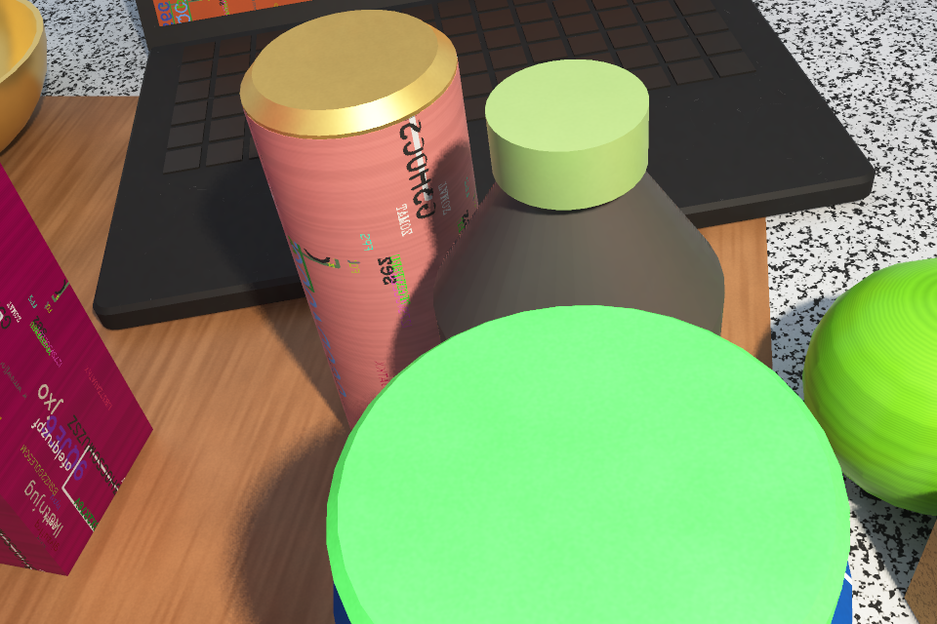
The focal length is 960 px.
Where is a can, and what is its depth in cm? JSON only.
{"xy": [365, 181], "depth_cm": 22.1}
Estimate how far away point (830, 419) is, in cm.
25.6
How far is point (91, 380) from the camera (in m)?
0.294
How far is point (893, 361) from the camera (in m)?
0.240
